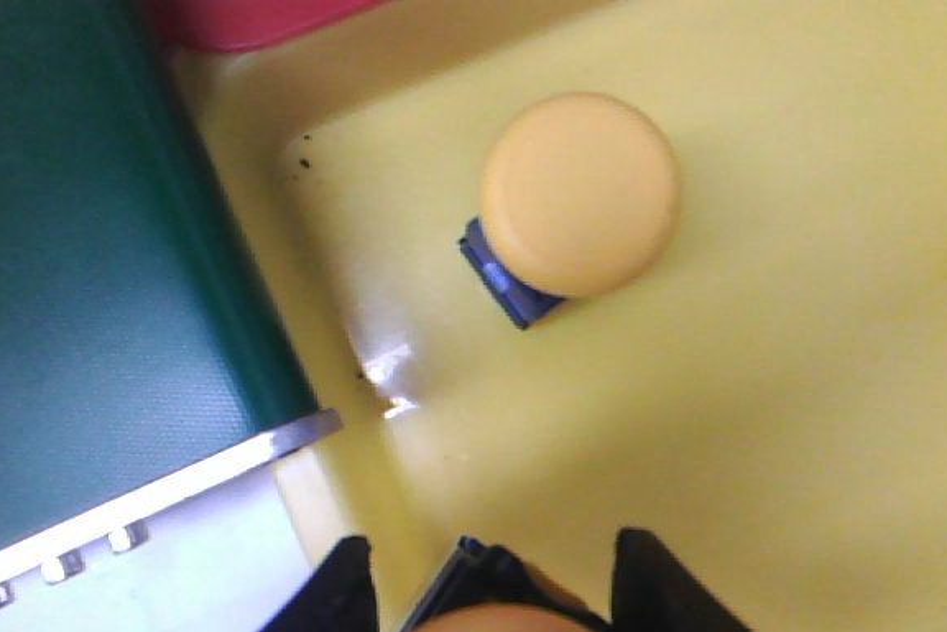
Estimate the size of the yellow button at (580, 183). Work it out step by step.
True size ~ 3.9 cm
Endpoints: (580, 92), (580, 295)
Size in the image = 295 - 92 = 203 px
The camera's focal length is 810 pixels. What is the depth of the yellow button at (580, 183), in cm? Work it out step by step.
Distance = focal length * true size / size in the image = 810 * 3.9 / 203 = 15.6 cm
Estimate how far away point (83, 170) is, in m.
0.16
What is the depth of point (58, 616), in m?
0.22
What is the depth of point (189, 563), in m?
0.22
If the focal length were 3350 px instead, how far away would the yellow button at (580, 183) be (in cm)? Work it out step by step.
Distance = focal length * true size / size in the image = 3350 * 3.9 / 203 = 64.4 cm
